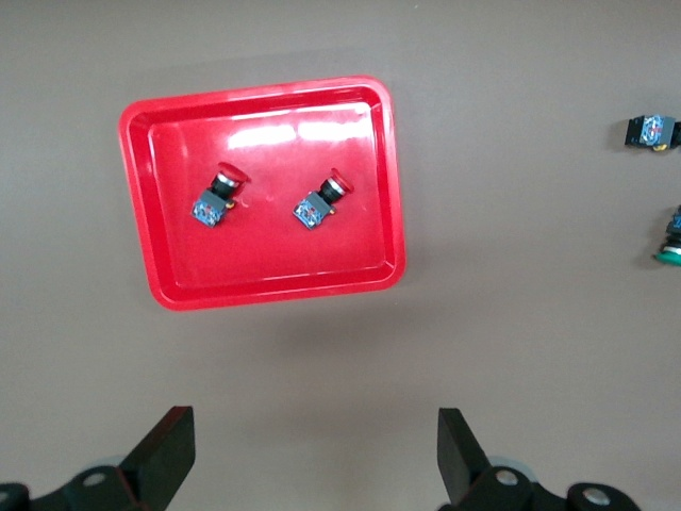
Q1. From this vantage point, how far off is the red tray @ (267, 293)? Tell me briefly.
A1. The z-distance from the camera to the red tray @ (267, 293) is 53.3cm.

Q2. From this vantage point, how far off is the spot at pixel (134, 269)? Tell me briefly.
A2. The z-distance from the camera to the spot at pixel (134, 269) is 55.2cm.

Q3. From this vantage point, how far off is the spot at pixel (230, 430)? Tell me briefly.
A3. The z-distance from the camera to the spot at pixel (230, 430) is 59.9cm.

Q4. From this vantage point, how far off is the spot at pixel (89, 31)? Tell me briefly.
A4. The z-distance from the camera to the spot at pixel (89, 31) is 49.6cm.

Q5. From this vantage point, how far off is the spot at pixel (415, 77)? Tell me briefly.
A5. The z-distance from the camera to the spot at pixel (415, 77) is 51.1cm.

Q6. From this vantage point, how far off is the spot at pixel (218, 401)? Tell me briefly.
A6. The z-distance from the camera to the spot at pixel (218, 401) is 59.0cm.

